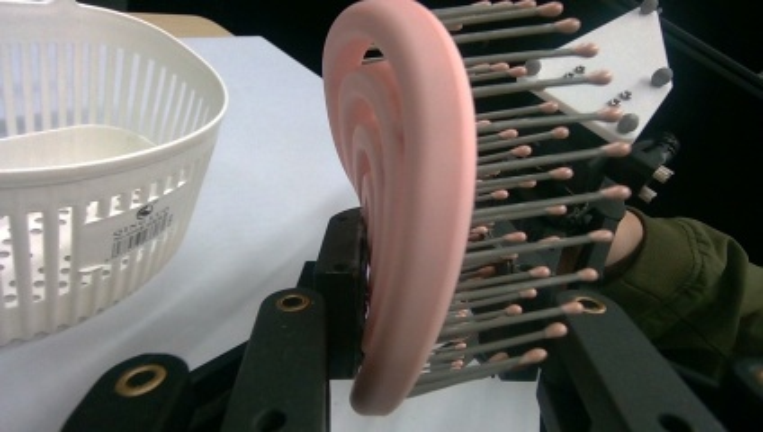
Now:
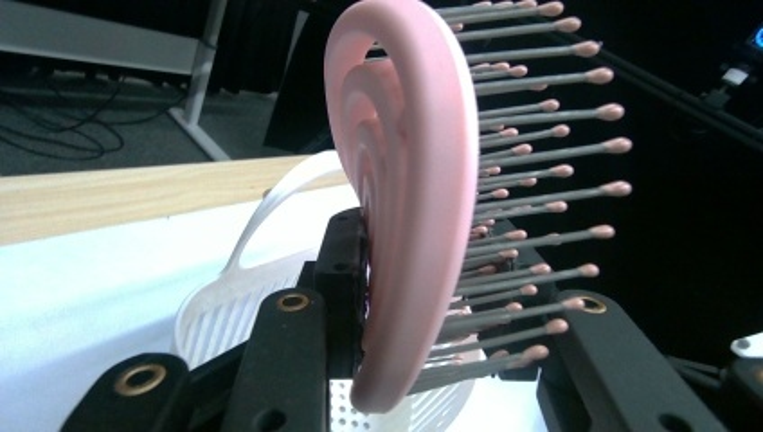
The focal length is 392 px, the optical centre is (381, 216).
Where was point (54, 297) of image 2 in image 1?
out of view
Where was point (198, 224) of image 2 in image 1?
out of view
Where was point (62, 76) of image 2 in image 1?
out of view
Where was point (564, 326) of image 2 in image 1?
on the gripper
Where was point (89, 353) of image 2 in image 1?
out of view
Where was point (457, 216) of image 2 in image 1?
moved
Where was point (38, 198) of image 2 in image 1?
out of view
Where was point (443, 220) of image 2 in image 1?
moved
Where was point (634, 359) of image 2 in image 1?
on the gripper
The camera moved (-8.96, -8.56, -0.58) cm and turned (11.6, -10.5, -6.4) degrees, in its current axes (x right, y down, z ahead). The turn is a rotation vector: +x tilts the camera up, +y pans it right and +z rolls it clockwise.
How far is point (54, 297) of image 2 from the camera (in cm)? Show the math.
Match in image 1: out of view, so can't triangulate
Depth ≈ 23.1 cm
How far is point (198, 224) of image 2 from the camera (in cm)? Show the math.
Match in image 1: out of view, so can't triangulate
Depth ≈ 33.4 cm
